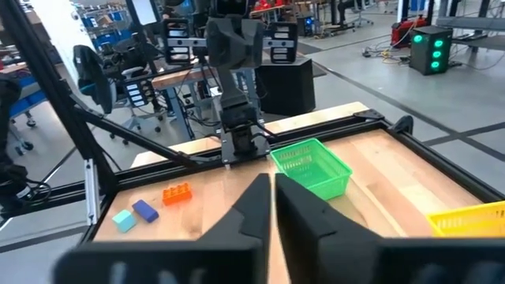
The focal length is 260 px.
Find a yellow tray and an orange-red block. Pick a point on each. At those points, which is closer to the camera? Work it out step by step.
Yellow tray: pixel (476, 221), depth ≈ 34.5 cm
Orange-red block: pixel (177, 193), depth ≈ 56.0 cm
Comparison: 34.5 < 56.0
Closer: yellow tray
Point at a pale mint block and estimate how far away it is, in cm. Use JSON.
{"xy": [123, 219], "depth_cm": 50.5}
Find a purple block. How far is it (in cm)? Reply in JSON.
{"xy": [144, 210], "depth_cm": 53.6}
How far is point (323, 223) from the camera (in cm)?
6.4
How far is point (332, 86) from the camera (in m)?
3.183
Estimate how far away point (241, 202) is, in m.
0.076
